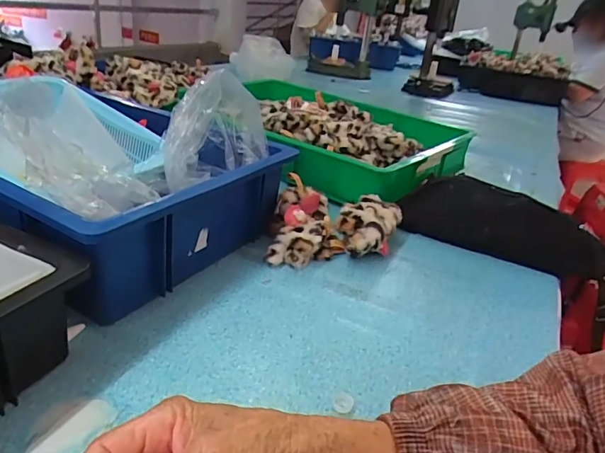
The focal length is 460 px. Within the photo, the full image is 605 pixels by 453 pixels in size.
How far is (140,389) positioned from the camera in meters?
0.365

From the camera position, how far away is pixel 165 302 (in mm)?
461

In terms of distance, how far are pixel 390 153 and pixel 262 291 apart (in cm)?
43.5

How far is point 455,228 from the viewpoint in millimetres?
631

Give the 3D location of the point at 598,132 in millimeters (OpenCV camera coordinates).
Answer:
(1383, -438, 2153)

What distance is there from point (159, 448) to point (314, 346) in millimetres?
202

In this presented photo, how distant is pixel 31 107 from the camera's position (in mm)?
651

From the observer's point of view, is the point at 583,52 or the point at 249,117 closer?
the point at 249,117

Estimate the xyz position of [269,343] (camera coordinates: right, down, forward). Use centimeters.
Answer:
(-3.1, 10.9, 42.8)

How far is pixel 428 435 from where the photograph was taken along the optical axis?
27.5 cm

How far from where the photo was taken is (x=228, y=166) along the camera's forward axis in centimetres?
60.3

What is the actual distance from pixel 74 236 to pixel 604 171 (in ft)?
8.976

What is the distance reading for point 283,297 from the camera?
0.492 metres

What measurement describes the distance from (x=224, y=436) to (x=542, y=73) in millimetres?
2108

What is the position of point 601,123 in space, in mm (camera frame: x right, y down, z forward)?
(1379, -476, 2131)

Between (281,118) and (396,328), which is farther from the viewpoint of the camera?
(281,118)

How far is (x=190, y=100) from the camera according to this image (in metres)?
0.534

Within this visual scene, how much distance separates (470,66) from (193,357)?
6.282 ft

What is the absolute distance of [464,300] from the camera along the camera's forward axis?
524mm

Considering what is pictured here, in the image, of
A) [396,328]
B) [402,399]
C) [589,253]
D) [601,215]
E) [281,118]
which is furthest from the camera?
[601,215]

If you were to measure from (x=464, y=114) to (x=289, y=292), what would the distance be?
1.206 meters

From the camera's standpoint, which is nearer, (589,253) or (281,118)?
(589,253)

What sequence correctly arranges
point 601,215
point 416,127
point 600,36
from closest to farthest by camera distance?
point 416,127, point 601,215, point 600,36
